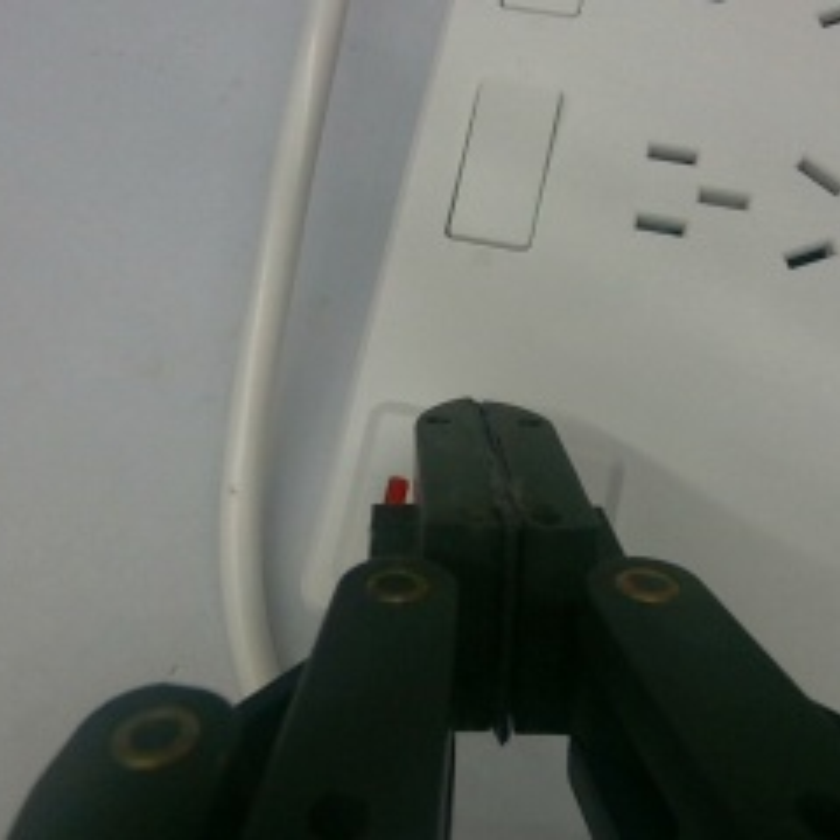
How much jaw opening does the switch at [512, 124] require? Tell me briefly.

The switch at [512, 124]: about 13 millimeters.

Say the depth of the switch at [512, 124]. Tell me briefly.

Its depth is about 124 millimeters.

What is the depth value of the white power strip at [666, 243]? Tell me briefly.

Roughly 118 millimeters from the viewpoint.

